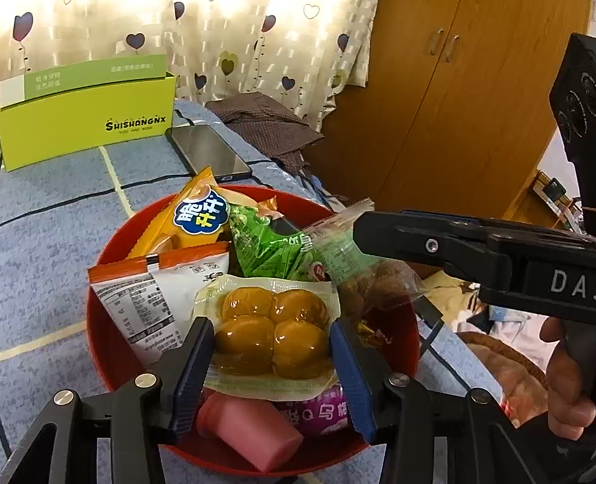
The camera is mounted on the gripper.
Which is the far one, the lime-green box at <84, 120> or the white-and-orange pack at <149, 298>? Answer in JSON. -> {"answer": "lime-green box"}
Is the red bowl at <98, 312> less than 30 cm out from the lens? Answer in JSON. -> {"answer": true}
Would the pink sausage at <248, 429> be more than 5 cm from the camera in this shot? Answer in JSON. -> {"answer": true}
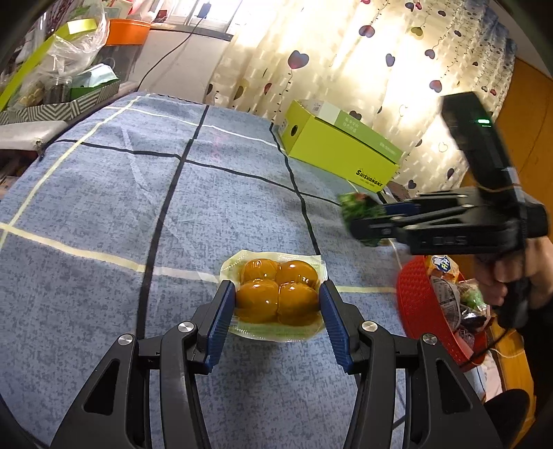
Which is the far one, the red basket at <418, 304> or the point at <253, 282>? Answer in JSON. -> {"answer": "red basket at <418, 304>"}
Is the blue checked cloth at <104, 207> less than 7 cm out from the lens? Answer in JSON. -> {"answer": false}
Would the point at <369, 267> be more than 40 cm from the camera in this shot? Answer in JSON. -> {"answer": false}
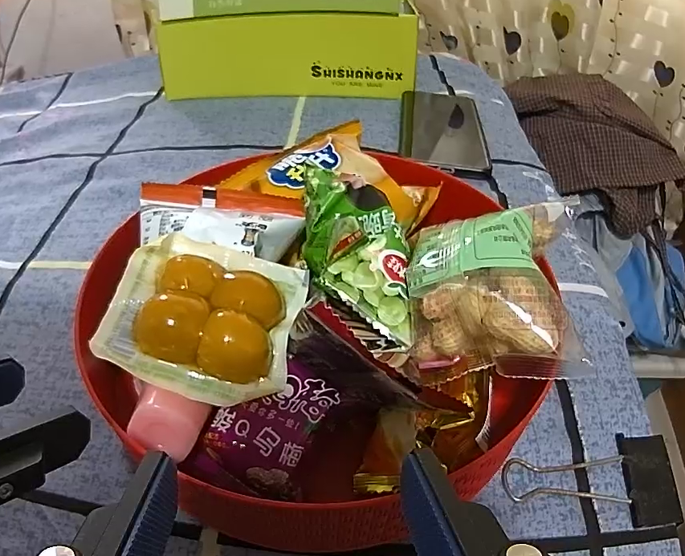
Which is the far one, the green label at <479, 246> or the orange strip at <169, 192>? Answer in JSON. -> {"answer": "orange strip"}
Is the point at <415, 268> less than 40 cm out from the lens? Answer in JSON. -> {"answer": true}
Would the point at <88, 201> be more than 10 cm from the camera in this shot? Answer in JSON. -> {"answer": true}
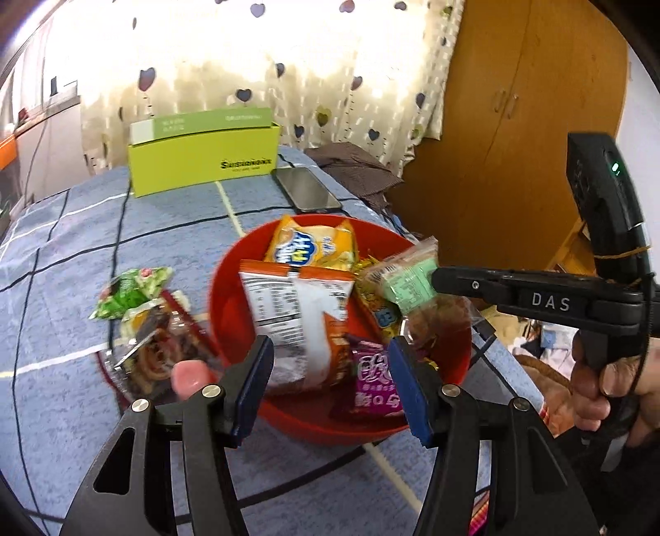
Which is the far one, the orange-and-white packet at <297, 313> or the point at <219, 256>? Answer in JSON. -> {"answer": "point at <219, 256>"}
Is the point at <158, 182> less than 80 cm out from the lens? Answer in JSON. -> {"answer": true}
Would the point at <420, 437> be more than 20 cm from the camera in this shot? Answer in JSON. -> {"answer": false}
